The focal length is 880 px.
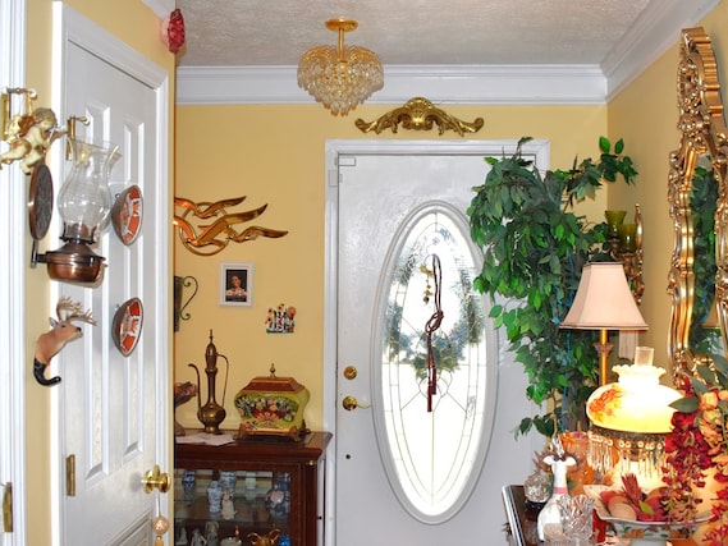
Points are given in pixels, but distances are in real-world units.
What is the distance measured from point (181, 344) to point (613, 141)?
2315mm

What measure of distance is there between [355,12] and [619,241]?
1.41m

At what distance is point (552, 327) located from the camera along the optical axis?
11.8ft

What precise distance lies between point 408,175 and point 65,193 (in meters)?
2.58

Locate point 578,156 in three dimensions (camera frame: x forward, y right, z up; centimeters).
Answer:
(426, 104, 57)

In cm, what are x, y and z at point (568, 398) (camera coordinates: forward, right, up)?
(366, 85, -52)

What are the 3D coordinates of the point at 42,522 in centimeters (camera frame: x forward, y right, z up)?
(197, -71, -55)

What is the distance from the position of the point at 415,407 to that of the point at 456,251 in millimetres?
794

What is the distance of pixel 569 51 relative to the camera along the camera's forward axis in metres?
3.93

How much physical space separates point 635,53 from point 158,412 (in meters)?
2.40

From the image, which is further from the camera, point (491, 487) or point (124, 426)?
point (491, 487)

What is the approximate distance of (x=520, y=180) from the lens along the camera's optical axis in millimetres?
3549

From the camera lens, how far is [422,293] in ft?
14.3

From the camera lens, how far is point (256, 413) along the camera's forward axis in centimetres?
406

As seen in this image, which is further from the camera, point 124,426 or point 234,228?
point 234,228

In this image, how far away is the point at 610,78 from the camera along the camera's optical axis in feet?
13.5

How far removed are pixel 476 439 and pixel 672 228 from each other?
162 centimetres

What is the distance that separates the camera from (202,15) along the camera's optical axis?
11.2 ft

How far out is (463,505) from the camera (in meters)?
4.28

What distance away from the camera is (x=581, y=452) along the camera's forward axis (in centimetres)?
276
